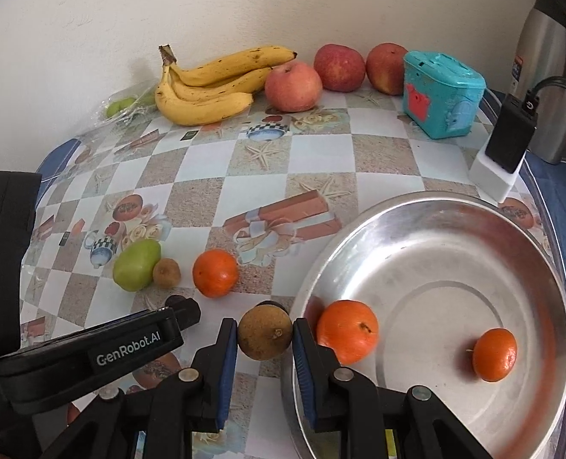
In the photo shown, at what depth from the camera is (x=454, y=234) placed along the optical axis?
181 mm

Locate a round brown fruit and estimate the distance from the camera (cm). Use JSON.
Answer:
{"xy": [265, 334], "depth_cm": 11.4}

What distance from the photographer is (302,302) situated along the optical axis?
6.05 inches

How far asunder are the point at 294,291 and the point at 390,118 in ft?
0.792

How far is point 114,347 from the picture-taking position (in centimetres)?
8.3

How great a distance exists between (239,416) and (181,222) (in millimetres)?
189

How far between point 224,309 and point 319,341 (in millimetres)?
84

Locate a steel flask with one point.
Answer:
(548, 73)

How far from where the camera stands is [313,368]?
8.0 centimetres

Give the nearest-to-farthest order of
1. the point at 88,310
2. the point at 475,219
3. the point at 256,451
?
the point at 256,451, the point at 475,219, the point at 88,310

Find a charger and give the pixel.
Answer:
(509,136)

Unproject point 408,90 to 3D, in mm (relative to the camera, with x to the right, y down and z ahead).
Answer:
(148, -165, 249)

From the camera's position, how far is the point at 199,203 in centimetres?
25.8

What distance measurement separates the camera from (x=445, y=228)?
0.598ft

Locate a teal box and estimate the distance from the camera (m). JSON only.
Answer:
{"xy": [441, 94], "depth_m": 0.204}

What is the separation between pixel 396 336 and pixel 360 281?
48 mm

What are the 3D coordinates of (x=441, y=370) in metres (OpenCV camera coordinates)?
(0.115, 0.094, 0.139)

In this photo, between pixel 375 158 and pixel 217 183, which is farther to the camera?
pixel 217 183

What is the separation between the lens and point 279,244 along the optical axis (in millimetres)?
215

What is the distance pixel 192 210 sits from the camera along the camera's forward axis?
0.257 metres

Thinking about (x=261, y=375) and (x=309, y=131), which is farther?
(x=309, y=131)
